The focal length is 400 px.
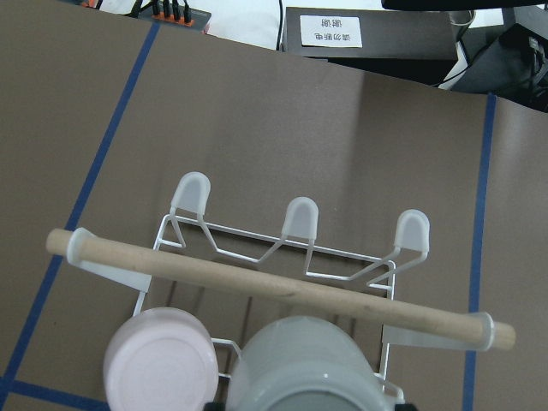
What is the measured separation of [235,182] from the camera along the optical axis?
410 mm

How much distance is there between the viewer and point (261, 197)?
1.335ft

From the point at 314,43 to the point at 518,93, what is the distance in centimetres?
29.3

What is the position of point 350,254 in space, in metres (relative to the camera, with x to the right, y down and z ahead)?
(0.074, 0.050, 0.389)

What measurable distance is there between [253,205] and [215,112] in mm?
115

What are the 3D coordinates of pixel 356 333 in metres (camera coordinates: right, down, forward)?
(0.076, 0.121, 0.371)

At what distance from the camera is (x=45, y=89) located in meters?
0.429

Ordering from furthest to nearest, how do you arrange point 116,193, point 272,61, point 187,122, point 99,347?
1. point 272,61
2. point 187,122
3. point 116,193
4. point 99,347

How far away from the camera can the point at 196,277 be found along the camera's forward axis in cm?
20.8

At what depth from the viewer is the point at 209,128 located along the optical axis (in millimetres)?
428

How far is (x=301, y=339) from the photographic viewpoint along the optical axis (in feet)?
0.545

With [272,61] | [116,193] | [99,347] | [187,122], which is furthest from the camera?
[272,61]

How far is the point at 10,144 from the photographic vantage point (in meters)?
0.408

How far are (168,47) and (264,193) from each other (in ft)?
0.684

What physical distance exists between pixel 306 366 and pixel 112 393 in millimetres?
115

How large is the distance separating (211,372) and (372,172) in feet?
0.927

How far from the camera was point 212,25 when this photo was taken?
0.597 meters

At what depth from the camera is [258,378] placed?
0.483 ft

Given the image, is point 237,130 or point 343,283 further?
point 237,130

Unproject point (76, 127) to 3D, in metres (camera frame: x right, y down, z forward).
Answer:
(-0.210, -0.082, 0.418)

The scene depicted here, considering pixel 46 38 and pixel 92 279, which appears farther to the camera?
pixel 46 38

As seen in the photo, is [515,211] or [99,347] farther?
[515,211]

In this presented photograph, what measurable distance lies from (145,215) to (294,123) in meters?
0.185
